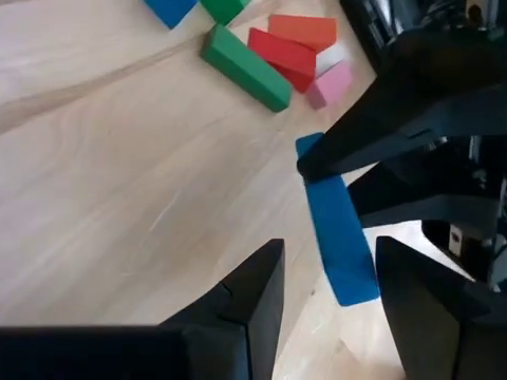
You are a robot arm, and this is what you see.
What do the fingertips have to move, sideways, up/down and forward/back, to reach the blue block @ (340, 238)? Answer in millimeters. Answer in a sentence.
My fingers reach the blue block @ (340, 238) once I move 5 mm right, 4 mm up and 0 mm forward.

